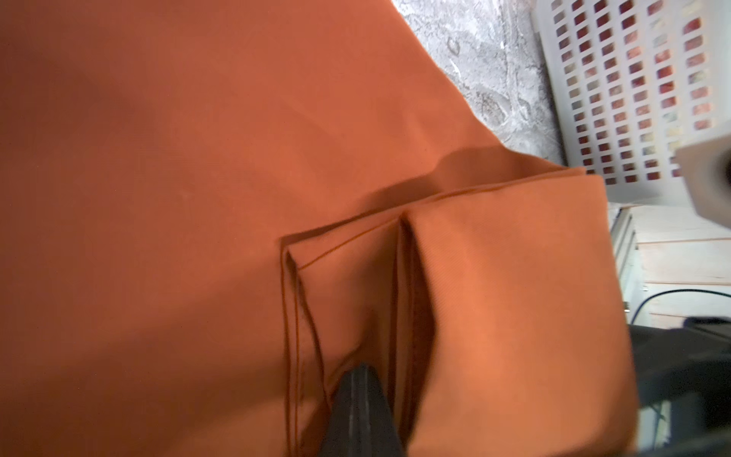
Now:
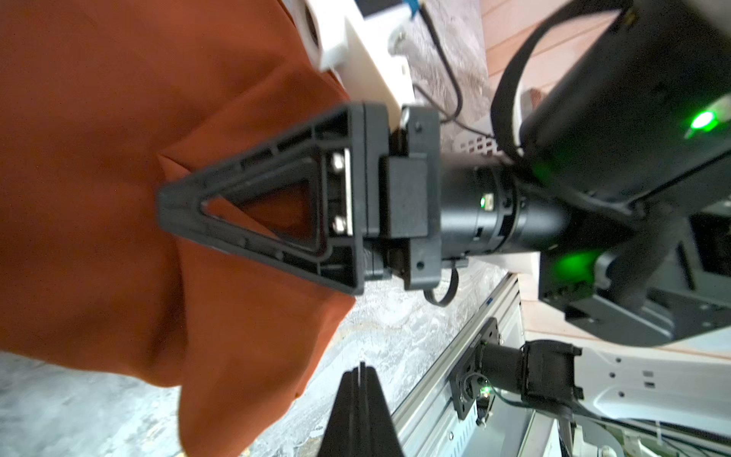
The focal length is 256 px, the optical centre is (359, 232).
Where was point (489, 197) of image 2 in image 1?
moved
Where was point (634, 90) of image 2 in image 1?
moved
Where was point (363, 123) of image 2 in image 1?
moved
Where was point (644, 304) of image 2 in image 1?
out of view
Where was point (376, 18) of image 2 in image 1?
moved
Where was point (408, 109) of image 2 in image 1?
moved
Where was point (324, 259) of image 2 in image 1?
moved
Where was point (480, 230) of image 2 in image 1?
out of view
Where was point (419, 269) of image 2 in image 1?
moved
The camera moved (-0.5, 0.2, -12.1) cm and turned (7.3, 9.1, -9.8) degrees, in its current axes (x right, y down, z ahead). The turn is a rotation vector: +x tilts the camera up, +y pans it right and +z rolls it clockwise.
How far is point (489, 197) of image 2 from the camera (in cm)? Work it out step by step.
In image 1: it moved, so can't triangulate
Depth ≈ 11.3 cm
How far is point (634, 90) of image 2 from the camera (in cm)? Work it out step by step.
In image 1: it moved, so can't triangulate
Depth ≈ 7.8 cm
